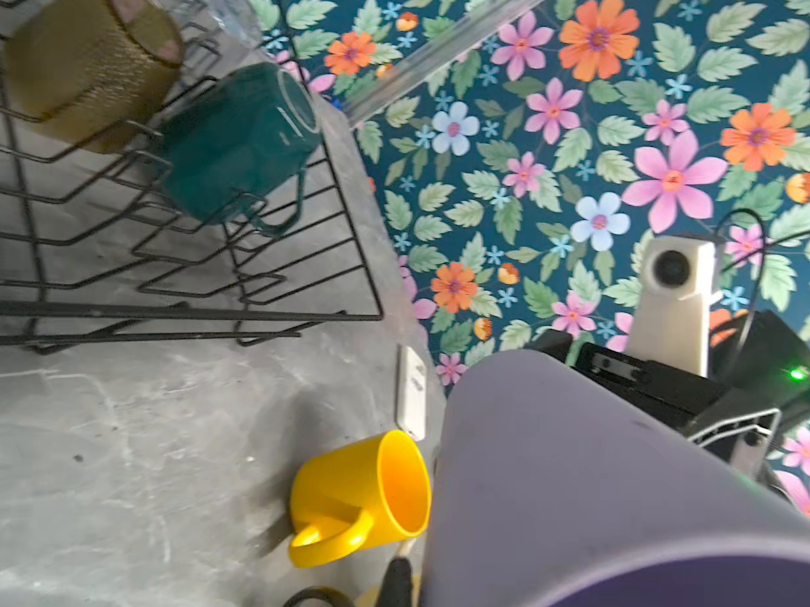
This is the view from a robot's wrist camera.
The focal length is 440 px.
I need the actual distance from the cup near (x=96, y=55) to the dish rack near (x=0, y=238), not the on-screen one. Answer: 112 mm.
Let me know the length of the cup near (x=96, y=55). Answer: 103 mm.
